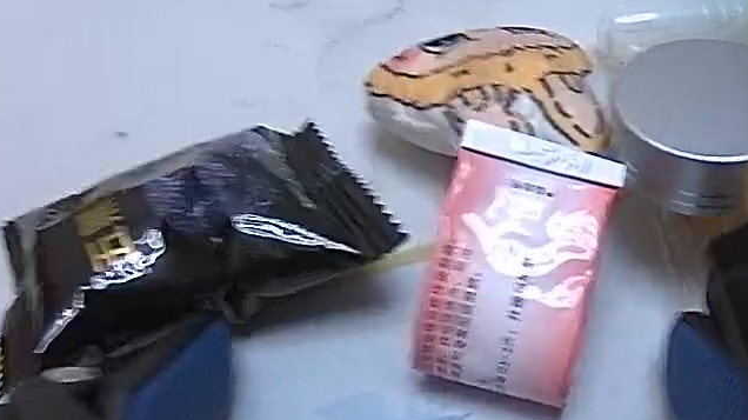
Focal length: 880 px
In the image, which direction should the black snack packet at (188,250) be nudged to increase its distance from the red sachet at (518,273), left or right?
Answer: left
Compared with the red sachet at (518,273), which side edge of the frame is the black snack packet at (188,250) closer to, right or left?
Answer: left
